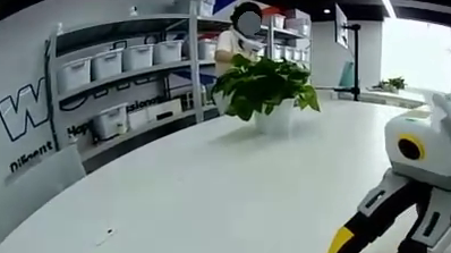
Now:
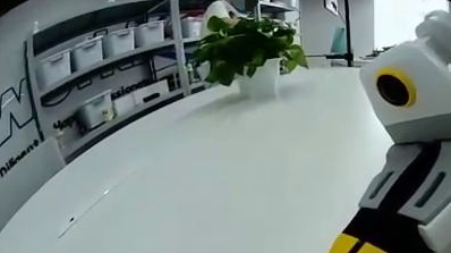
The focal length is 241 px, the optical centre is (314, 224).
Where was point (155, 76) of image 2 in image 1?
[169, 94]
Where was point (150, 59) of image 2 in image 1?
[165, 76]
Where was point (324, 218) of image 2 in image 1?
hidden
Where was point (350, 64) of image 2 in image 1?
[357, 97]
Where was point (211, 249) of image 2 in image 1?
out of view
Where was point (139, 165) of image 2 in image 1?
[171, 189]
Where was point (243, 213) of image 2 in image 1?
[272, 242]
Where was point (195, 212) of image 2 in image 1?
[233, 239]
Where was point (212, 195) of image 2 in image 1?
[246, 226]
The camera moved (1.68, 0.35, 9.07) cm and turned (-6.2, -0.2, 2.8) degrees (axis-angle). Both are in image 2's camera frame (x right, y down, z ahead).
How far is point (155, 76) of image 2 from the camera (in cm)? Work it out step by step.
Same point in image 1: (169, 94)
Lens distortion: too large to triangulate
Estimated depth ~ 185.0 cm
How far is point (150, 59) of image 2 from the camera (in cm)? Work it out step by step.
Same point in image 1: (165, 76)
Lens distortion: too large to triangulate
Estimated depth ~ 169.5 cm
